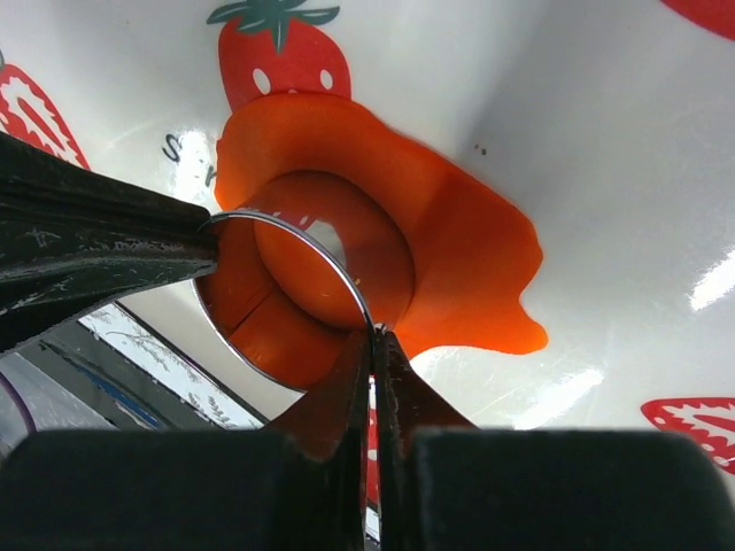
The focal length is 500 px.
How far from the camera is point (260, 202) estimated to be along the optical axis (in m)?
0.153

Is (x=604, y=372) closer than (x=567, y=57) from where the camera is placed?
No

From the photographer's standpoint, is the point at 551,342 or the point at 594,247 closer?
the point at 594,247

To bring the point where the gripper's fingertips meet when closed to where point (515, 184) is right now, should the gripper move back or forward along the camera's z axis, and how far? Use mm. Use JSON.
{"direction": "back", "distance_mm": 19}

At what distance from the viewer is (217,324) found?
0.171 meters

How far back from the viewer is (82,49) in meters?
0.177

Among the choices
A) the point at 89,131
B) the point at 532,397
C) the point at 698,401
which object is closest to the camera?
the point at 698,401

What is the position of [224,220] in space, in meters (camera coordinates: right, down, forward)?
(-0.042, -0.016, 0.147)

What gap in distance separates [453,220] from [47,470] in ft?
0.409

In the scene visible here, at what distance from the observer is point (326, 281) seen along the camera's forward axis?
176mm

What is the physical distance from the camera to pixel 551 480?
0.103 ft

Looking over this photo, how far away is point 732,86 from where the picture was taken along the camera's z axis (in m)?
0.097

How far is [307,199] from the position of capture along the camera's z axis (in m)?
0.150

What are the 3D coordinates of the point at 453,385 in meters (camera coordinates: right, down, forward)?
(0.032, 0.041, 0.186)

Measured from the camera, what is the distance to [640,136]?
0.360 ft

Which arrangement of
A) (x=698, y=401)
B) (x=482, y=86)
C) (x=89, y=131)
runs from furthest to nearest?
(x=89, y=131), (x=698, y=401), (x=482, y=86)

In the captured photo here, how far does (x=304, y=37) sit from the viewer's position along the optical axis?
13.4 centimetres

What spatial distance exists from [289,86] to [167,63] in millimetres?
48

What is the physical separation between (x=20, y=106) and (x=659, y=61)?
0.239 meters

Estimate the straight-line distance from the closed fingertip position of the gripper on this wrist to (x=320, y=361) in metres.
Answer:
0.039

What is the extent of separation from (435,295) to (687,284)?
7.1 cm

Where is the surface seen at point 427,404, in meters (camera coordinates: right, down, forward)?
(0.011, 0.023, 0.089)

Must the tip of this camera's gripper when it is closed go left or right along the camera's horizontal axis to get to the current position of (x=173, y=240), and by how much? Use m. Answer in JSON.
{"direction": "left", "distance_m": 0.054}

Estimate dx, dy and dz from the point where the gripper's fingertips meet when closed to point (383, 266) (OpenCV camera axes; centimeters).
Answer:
(0.3, -2.3, 0.1)

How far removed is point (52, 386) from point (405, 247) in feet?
1.334
